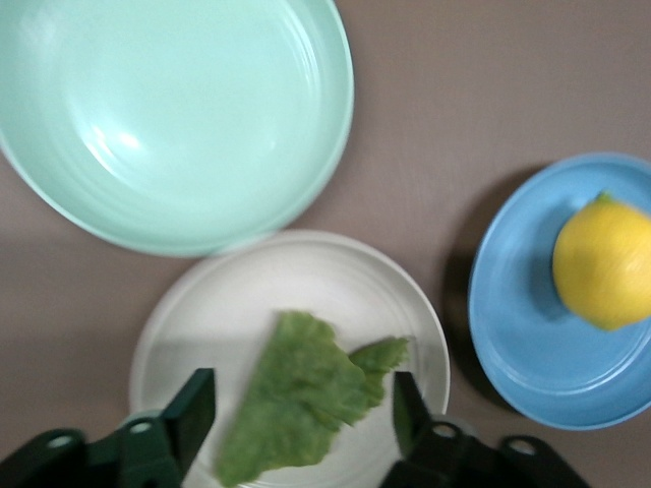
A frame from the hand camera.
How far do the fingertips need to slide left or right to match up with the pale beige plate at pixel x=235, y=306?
left 49mm
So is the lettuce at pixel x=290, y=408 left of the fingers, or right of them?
left
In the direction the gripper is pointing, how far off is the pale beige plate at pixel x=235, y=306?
88mm
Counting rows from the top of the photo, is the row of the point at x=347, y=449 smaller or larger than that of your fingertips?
larger
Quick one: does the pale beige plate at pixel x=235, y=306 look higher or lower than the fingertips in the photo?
higher
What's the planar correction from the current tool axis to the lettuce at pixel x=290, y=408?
left 14mm and down 47mm
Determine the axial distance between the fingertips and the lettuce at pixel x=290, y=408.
83mm
